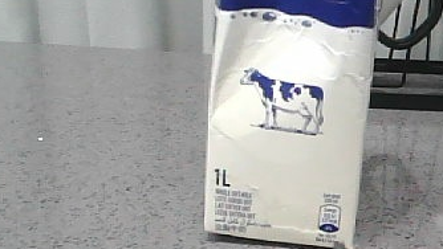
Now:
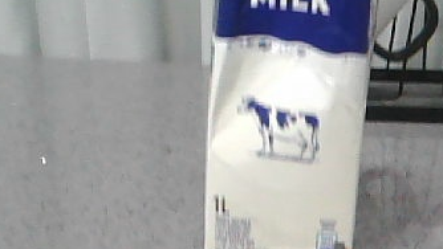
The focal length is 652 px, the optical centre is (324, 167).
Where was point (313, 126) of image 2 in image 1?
[317, 98]
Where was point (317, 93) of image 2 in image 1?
[322, 64]
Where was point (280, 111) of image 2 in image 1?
[284, 83]
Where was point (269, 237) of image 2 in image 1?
[271, 211]
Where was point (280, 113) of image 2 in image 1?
[284, 84]
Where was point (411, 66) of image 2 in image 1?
[415, 56]
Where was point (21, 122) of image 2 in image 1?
[19, 103]
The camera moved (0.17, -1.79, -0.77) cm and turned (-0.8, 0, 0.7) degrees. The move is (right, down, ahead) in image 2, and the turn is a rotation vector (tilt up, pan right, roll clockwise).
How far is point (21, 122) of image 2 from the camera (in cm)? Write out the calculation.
Match in image 1: (19, 103)
Lens distortion: small
With the camera's turn undone = (19, 103) rotated by (0.8, 0, -0.7) degrees = (18, 98)
Parallax in y = 98 - 122 = -24 px
Pixels from centre = 98 - 167 = -69 px
Depth = (focal length · move down - pixels from centre · move ahead) / parallax = (652 · (-1.79) - (-69) · (-0.77)) / (-24) = (-1167.08 - 53.13) / (-24) = -1220.21 / (-24) = 50.8 cm
